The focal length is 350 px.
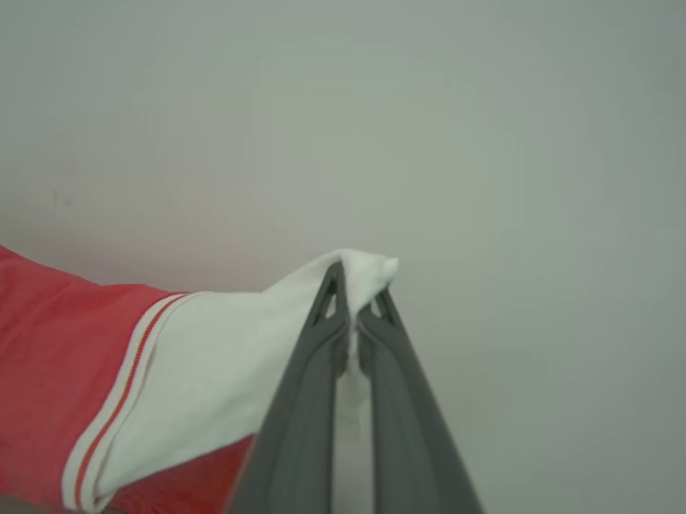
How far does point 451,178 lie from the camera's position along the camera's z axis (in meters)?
0.257

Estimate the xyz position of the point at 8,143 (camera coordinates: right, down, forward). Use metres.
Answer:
(-0.286, -0.097, 0.294)

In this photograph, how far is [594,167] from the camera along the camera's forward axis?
244 millimetres

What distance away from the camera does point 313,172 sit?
0.871 ft

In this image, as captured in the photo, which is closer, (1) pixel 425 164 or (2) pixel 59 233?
(1) pixel 425 164

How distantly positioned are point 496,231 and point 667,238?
0.411 feet

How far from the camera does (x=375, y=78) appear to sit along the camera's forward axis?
0.251 metres

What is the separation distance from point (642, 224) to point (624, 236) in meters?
0.015

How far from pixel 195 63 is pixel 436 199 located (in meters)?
0.204

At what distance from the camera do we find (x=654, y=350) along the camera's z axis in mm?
282

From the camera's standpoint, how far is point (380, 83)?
0.823 ft

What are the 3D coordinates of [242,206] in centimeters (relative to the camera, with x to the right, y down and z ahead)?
(-8.0, -4.1, 28.3)

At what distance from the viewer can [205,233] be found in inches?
11.70

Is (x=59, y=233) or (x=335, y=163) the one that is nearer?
(x=335, y=163)

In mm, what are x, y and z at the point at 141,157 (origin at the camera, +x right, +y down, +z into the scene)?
(-161, -80, 280)

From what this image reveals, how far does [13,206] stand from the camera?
31.8 cm

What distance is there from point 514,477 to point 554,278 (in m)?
0.229

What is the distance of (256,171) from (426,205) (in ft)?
0.434

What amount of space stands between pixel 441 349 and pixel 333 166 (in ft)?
0.598

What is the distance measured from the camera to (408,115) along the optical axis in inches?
9.93
